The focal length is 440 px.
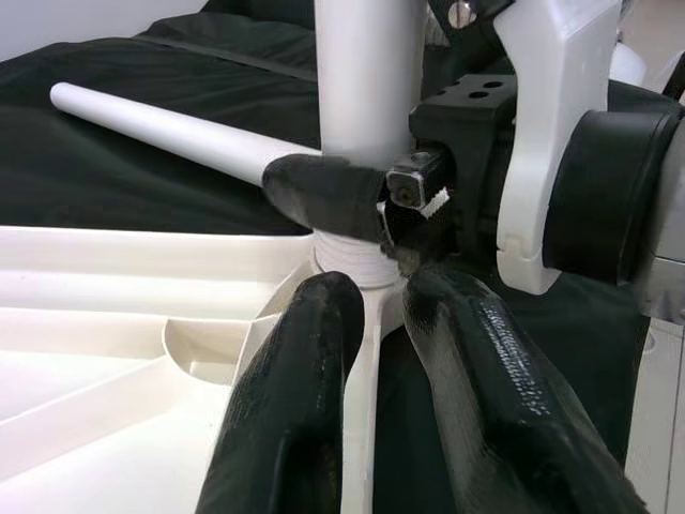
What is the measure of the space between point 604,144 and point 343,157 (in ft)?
0.271

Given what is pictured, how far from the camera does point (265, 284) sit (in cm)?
21.7

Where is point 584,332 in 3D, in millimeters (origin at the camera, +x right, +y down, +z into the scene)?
(113, 36, 205)

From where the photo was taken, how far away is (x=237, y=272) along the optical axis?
215mm

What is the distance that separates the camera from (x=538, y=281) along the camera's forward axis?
123mm

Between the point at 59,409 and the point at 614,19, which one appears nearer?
the point at 614,19

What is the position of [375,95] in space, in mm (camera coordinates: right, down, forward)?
(9, -53, 143)

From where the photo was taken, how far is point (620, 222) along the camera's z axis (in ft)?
0.329

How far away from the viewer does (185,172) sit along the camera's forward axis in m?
0.314

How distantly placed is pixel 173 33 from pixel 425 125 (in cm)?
53.2

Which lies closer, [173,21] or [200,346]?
[200,346]

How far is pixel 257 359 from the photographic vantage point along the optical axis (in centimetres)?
7.1

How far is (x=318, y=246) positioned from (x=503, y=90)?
0.327 ft

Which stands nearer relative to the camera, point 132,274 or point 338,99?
point 338,99

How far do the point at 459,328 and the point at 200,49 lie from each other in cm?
53.5

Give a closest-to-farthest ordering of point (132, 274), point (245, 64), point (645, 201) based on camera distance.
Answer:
point (645, 201) → point (132, 274) → point (245, 64)

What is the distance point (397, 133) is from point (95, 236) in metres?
0.155

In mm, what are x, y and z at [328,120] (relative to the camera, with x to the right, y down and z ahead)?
(-7, -49, 156)

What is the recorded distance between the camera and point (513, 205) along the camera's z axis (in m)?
0.113

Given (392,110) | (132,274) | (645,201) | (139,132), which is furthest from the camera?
(139,132)

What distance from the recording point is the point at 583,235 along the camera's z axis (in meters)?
0.107

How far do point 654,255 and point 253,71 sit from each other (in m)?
0.446

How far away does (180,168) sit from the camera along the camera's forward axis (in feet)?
1.042
